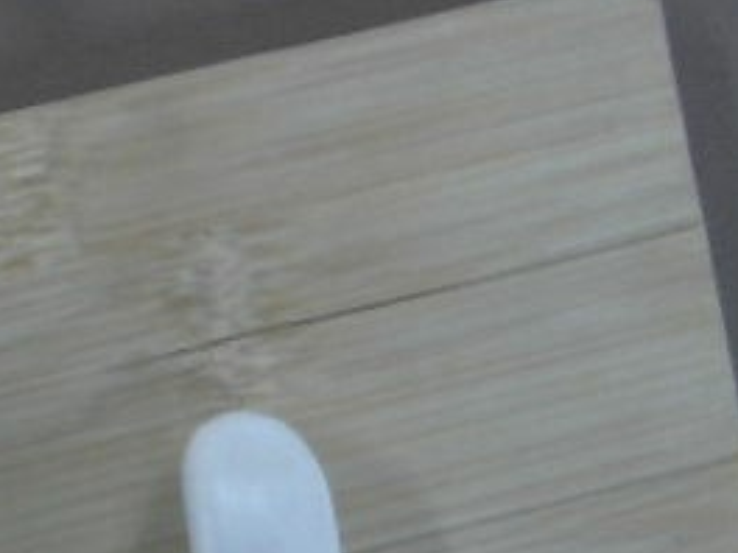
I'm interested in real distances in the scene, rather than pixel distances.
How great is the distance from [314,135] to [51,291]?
38 mm

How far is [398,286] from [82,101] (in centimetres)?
4.6

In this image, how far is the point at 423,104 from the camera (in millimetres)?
166

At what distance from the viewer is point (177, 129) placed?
6.31 inches

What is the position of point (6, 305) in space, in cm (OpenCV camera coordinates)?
(-4.5, 0.4, 15.8)

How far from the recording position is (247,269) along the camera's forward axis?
0.164 m

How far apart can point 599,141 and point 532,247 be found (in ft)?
0.053

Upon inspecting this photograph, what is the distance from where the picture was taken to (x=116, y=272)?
0.527 ft

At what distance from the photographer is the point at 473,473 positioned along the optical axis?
0.173 meters

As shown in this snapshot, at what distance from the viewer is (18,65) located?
6.69 inches

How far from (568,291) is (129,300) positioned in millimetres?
56

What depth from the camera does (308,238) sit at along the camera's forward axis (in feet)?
0.542

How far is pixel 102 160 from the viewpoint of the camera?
15.9cm

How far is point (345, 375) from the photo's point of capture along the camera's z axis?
16.8cm

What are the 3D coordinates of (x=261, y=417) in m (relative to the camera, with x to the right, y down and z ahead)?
(-0.013, 0.017, 0.161)

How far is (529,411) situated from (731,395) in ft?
0.088

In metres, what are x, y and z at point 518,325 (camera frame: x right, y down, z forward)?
(0.019, 0.006, 0.172)
